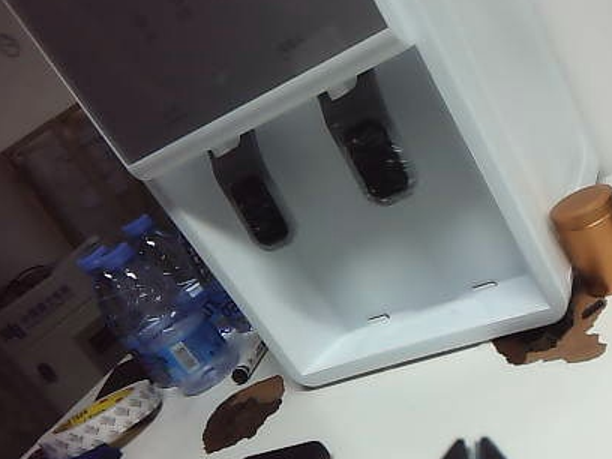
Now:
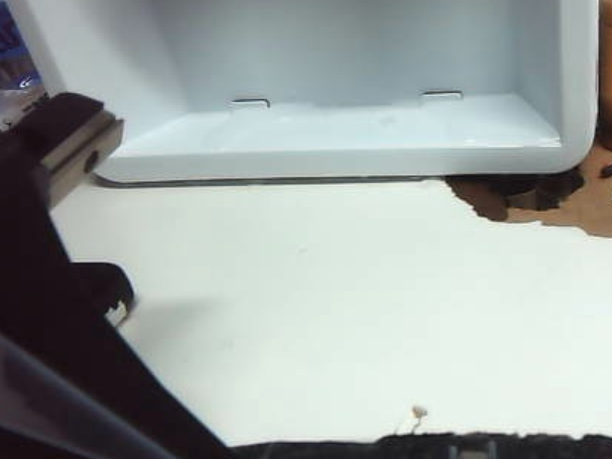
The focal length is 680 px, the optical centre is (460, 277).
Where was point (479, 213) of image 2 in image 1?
[509, 361]
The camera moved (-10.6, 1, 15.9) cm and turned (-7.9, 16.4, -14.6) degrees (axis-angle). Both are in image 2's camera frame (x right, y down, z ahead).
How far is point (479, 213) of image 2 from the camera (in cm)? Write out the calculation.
Same point in image 1: (509, 361)
Lens distortion: small
Corrected for the turn = (509, 361) rotated by (7.9, -16.4, 14.6) degrees = (303, 253)
Shift in x = 303 - 479 = -176 px
Pixels from centre = 303 - 460 = -157 px
Depth = (focal length × move right - pixels from centre × move ahead) / shift = (680 × (-10.6) - (-157) × 15.9) / (-176) = (-7208 - (-2496.3)) / (-176) = -4711.7 / (-176) = 26.8 cm
